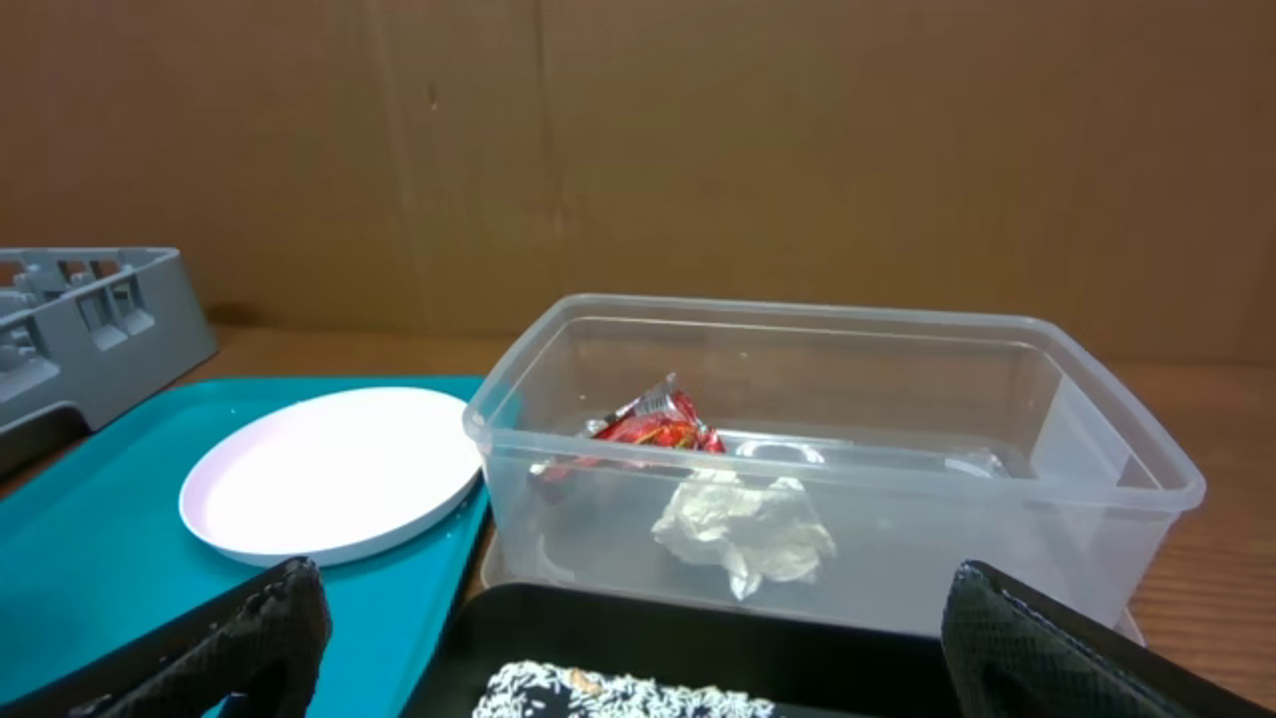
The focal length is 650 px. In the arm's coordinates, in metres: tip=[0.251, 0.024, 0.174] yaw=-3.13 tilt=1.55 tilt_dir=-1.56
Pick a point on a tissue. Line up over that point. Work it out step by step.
Tissue: pixel (738, 527)
Spot straight below the gripper: below the image
Gap right in the image ~ 0.045 m
Gap up in the image ~ 0.162 m
Image right, in the arm's axes = (cos(yaw), sin(yaw)) = (cos(-3.13), sin(-3.13)) = (-1.000, -0.012)
Image up, in the arm's axes = (-sin(yaw), cos(yaw)) = (0.012, -1.000)
Move = gap right * image right + gap up * image up = 0.045 * (-1.000, -0.012) + 0.162 * (0.012, -1.000) = (-0.043, -0.163) m
Goal = tip + move = (0.251, 0.024) + (-0.043, -0.163) = (0.208, -0.139) m
Distance to move = sqrt((-0.043)**2 + (-0.163)**2) = 0.169 m
Lined up before moving (within 0.02 m)? 0.169 >= 0.02, so no
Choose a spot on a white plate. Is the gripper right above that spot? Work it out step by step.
White plate: pixel (347, 469)
Spot straight below the gripper: below the image
Gap right in the image ~ -0.198 m
Gap up in the image ~ 0.285 m
Image right, in the arm's axes = (cos(yaw), sin(yaw)) = (cos(-3.13), sin(-3.13)) = (-1.000, -0.012)
Image up, in the arm's axes = (-sin(yaw), cos(yaw)) = (0.012, -1.000)
Move = gap right * image right + gap up * image up = -0.198 * (-1.000, -0.012) + 0.285 * (0.012, -1.000) = (0.201, -0.283) m
Goal = tip + move = (0.251, 0.024) + (0.201, -0.283) = (0.452, -0.259) m
Distance to move = sqrt(0.201**2 + (-0.283)**2) = 0.347 m
Lined up (within 0.02 m)? 0.347 >= 0.02, so no
